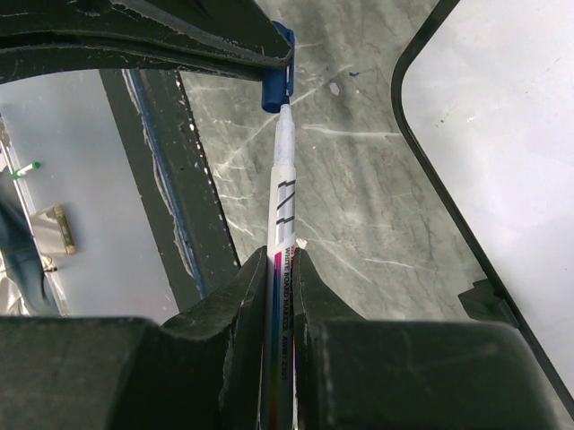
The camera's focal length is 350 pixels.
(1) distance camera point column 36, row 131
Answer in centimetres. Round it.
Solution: 52 centimeters.
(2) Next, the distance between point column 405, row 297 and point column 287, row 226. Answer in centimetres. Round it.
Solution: 12 centimeters.
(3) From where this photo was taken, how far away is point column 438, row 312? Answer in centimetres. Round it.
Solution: 20 centimeters.
